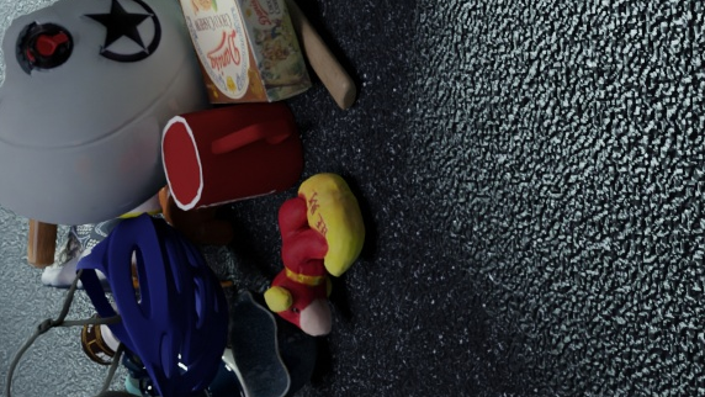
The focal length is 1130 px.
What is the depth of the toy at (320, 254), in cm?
93.1
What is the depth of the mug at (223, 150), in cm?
97.3
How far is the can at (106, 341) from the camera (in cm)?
145.2
